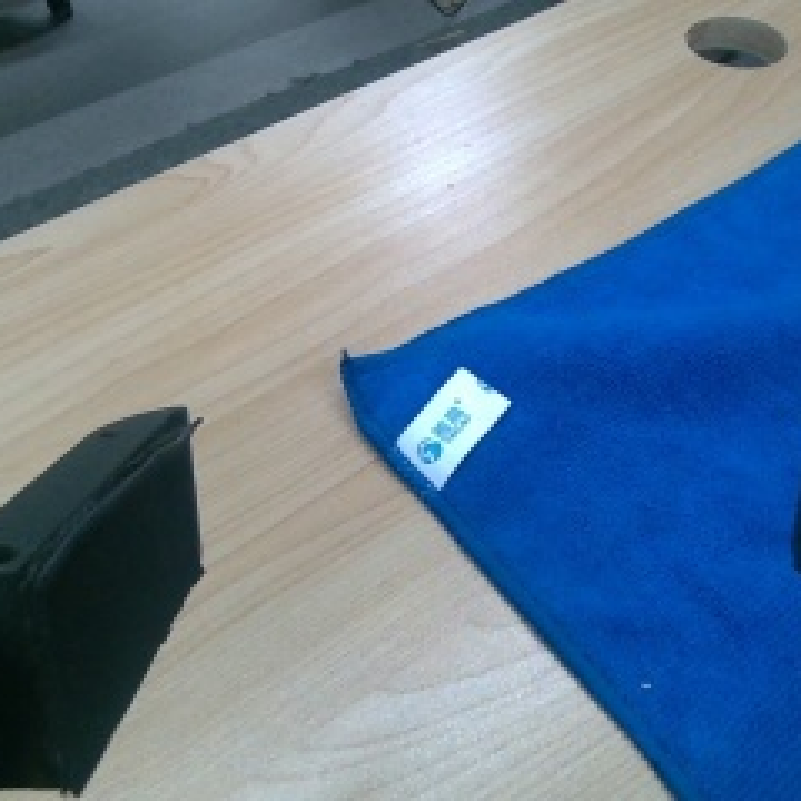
Relative to the camera, where is the small white tag? Axes are x right, y down, z forward; units are cm.
Answer: 1.4, 0.3, 22.8
